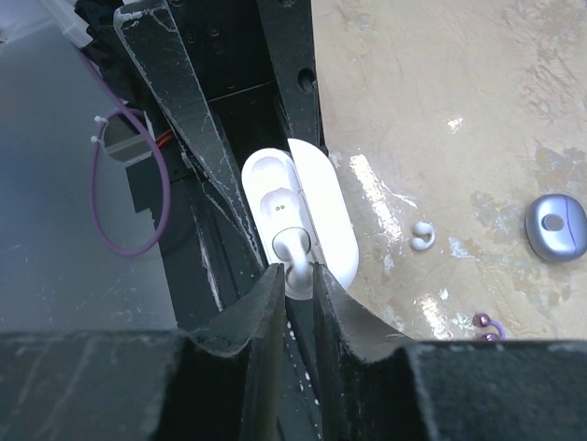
Q1. What distance is there between the white case at (x=323, y=208) and the spot at pixel (x=291, y=159), in cm? Round it. Reply in plain English.
A1. It comes to 3 cm.

Q2. Range to the spot at pixel (x=462, y=55), in cm? Round it. Reply in plain English.
A2. About 43 cm.

Q3. Camera-wise, the white case at (x=323, y=208) or the spot at pixel (x=293, y=392), which is closer? Reply in plain English.
A3. It's the white case at (x=323, y=208).

